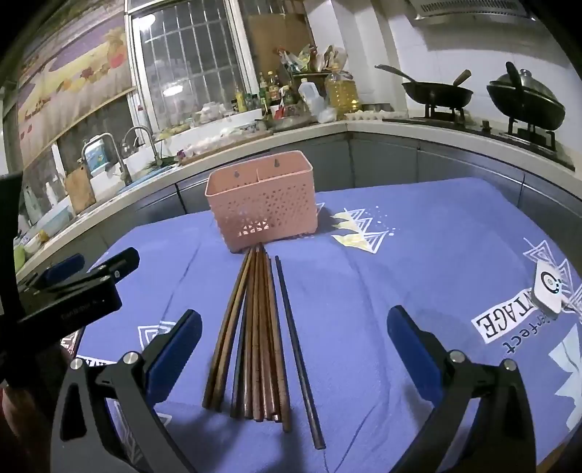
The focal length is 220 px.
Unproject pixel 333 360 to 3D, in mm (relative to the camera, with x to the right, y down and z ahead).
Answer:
(38, 102, 186)

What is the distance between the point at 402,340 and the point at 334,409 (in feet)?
0.352

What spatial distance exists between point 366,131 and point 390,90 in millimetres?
528

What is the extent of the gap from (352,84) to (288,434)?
131.2cm

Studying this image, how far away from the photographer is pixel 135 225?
69.4cm

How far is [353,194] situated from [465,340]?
1.245 feet

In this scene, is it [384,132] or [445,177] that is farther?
[384,132]

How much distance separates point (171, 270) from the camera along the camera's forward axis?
0.351m

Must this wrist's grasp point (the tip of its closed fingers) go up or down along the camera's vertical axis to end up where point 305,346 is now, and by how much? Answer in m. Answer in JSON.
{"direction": "down", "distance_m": 0.059}

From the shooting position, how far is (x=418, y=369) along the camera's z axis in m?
0.072

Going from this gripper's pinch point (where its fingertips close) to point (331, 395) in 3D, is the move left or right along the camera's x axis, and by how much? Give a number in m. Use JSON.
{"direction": "right", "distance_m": 0.031}

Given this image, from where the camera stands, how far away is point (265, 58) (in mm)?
1023

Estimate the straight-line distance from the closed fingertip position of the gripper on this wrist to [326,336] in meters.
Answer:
0.100

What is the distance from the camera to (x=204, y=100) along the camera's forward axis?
3.773 feet

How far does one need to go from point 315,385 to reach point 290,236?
0.784 feet

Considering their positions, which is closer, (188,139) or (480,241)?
(480,241)

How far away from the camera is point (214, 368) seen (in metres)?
0.191

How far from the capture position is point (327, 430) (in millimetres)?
134

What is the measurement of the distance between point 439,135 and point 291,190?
0.519 meters

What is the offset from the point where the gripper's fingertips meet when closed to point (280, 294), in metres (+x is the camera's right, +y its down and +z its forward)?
(-0.016, 0.018, 0.139)

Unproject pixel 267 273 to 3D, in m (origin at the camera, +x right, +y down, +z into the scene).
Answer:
(-0.034, 0.031, 0.294)

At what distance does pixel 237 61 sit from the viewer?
110.0 cm

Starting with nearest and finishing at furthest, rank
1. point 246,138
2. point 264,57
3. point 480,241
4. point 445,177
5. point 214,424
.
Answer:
point 214,424 < point 480,241 < point 445,177 < point 246,138 < point 264,57

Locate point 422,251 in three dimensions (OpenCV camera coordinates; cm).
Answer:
(17.9, 0.3, 27.4)

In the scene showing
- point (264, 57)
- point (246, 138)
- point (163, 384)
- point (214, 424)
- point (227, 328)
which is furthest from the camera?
point (264, 57)

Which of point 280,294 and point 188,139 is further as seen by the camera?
point 188,139

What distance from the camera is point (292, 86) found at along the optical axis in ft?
3.303
